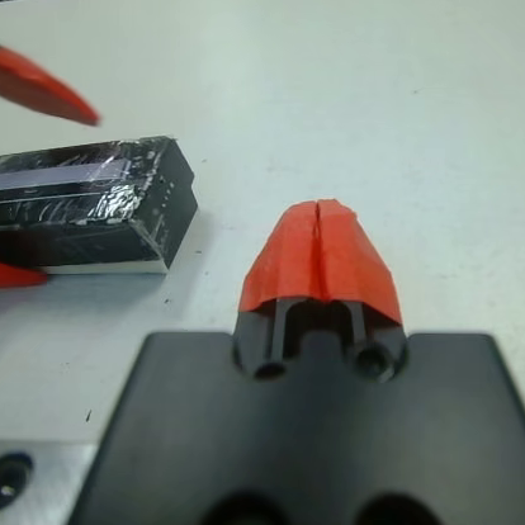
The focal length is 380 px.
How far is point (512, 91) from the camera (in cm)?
21.4
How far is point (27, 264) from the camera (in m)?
0.150
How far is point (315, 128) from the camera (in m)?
0.209
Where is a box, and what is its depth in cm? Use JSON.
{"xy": [76, 265], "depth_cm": 14.9}
